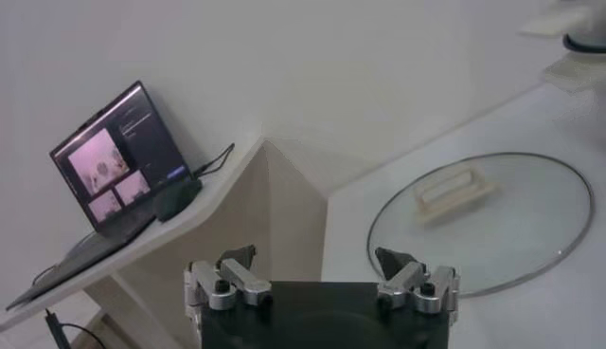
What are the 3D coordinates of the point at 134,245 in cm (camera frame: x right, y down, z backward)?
(-26.5, 10.7, -48.4)

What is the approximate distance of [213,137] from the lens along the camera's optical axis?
2.432 ft

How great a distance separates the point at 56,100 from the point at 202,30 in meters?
0.430

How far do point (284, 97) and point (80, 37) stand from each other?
0.478m

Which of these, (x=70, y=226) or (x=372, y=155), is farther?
(x=70, y=226)

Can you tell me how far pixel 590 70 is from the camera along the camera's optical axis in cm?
30.1

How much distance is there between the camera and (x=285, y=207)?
2.584 ft

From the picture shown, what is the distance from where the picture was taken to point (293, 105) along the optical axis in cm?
68.3

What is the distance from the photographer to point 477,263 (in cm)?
34.9

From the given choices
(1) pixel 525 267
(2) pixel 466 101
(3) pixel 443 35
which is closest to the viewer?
(1) pixel 525 267

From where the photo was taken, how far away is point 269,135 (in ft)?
2.357

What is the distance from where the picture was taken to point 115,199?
0.790m

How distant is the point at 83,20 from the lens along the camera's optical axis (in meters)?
0.674

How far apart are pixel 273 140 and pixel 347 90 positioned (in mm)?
201

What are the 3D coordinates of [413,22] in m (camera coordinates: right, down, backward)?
(0.206, -0.290, -0.585)

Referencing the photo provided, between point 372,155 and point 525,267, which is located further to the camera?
point 372,155

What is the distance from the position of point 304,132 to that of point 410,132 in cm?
23.1

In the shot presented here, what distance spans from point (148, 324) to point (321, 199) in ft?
1.957

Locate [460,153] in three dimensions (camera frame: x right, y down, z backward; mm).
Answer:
(285, -42, -565)

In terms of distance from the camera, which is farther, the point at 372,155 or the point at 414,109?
the point at 372,155

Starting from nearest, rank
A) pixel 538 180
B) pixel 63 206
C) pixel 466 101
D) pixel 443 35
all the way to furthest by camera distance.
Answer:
pixel 538 180
pixel 443 35
pixel 466 101
pixel 63 206

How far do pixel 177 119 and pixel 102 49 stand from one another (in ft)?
0.714

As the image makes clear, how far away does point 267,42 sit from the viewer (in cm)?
63.7
